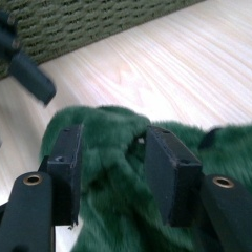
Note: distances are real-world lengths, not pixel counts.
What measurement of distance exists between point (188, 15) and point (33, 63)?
0.876ft

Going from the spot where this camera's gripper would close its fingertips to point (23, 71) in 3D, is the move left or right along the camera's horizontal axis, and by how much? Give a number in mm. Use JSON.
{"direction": "left", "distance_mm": 67}

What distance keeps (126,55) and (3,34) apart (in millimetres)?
165

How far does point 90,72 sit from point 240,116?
0.540 ft

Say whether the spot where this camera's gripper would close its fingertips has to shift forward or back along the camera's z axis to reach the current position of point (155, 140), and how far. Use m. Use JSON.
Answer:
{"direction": "back", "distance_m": 0.020}

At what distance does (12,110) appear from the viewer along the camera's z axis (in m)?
0.24

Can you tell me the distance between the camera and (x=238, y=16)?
341mm

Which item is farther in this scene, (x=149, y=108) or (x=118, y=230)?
(x=149, y=108)

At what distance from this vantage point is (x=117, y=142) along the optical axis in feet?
0.46

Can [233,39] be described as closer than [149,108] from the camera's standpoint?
No

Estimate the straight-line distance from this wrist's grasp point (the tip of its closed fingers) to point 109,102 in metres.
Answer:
0.14

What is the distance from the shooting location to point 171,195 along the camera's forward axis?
7.8cm

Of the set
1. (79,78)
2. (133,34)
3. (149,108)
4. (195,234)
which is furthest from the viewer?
(133,34)

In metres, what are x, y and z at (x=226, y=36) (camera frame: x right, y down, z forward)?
(0.126, -0.115, 0.313)

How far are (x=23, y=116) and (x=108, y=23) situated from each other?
0.17 m

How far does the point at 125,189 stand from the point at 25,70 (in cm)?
10.9

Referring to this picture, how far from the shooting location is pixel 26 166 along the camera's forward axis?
0.20m

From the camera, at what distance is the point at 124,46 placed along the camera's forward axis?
0.992 feet

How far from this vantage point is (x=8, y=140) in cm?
21.5

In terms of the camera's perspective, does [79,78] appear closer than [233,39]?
Yes

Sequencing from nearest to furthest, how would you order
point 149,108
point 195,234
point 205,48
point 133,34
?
point 195,234 → point 149,108 → point 205,48 → point 133,34

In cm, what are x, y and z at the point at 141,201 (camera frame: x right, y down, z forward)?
(0.7, 3.9, 12.2)

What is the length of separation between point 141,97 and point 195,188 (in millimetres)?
181

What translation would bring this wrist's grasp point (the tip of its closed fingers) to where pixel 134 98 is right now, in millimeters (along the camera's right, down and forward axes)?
(17, -38, 137)

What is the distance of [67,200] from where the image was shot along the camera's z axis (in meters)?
0.07

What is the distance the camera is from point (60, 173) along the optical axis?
0.228 ft

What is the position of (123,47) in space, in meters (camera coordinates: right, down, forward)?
(-0.004, -0.102, 0.300)
